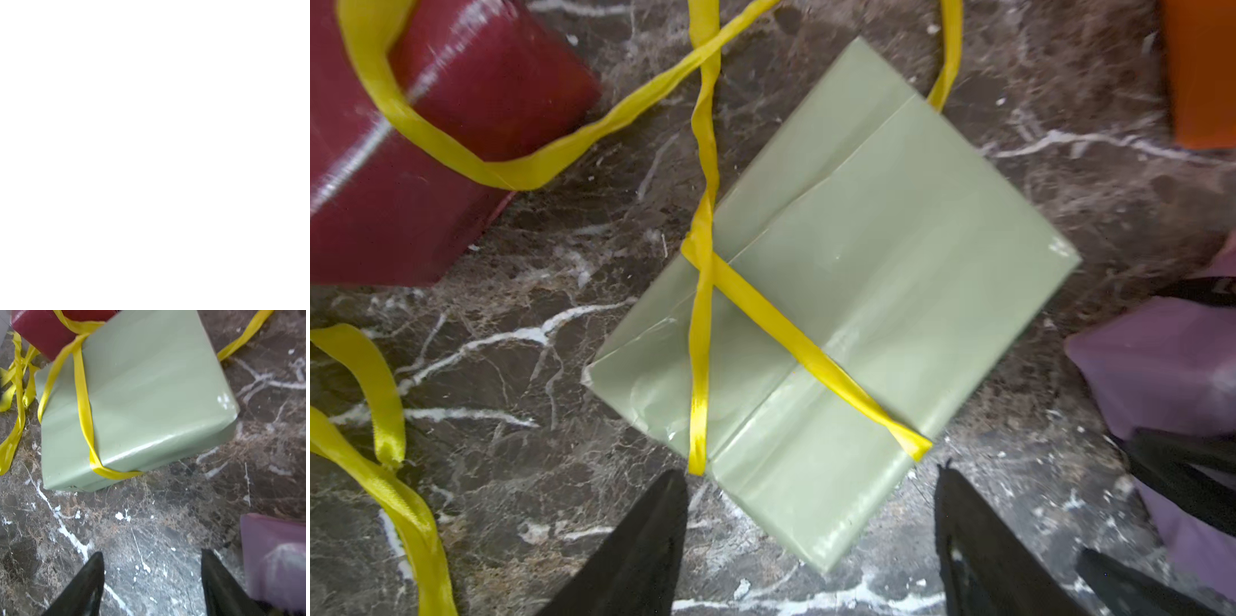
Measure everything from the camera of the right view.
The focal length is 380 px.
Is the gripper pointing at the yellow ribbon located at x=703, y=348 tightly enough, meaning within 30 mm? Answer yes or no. no
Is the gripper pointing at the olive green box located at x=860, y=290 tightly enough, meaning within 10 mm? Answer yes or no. no
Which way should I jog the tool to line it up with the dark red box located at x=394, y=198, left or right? left
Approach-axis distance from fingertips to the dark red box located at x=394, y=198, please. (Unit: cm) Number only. 8.8
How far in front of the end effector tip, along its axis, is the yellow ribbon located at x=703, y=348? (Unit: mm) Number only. 56
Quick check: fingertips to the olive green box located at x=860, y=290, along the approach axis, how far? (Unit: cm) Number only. 7.6
